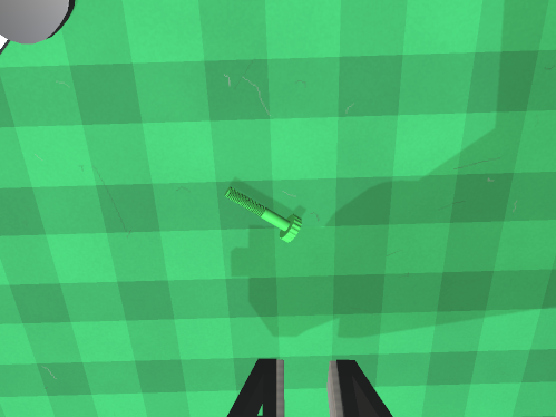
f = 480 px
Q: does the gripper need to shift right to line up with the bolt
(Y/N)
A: N
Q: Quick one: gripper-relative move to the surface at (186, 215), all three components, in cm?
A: 3.1 to the left, 4.1 up, 1.5 forward
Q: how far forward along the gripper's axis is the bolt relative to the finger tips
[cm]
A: 1.1
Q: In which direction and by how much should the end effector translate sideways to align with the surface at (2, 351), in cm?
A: 9.1 to the left
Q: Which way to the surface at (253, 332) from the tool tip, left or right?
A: left
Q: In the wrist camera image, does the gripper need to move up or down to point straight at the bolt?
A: up
